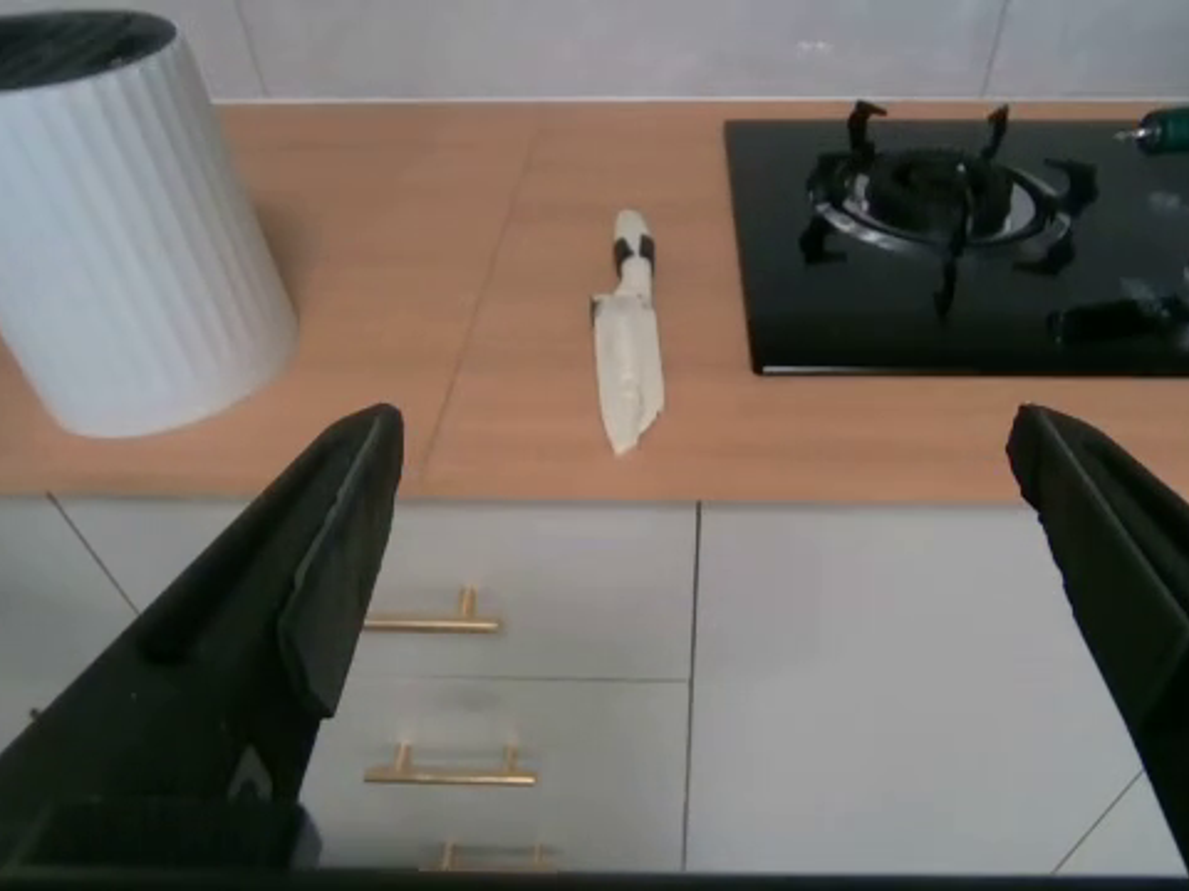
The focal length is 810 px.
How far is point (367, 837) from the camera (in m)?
0.90
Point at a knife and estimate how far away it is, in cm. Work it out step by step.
Location: (632, 384)
Endpoints: (596, 334), (658, 330)
Size in the image = √((658 - 596)² + (334 - 330)²) = 62 px
Physical size ≈ 4.1 cm
Depth = focal length · physical size / size in the image = 810 · 4.1 / 62 = 53.6 cm
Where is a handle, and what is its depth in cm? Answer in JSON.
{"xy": [466, 622], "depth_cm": 54.1}
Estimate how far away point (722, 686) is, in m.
0.63
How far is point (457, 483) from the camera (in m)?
0.45
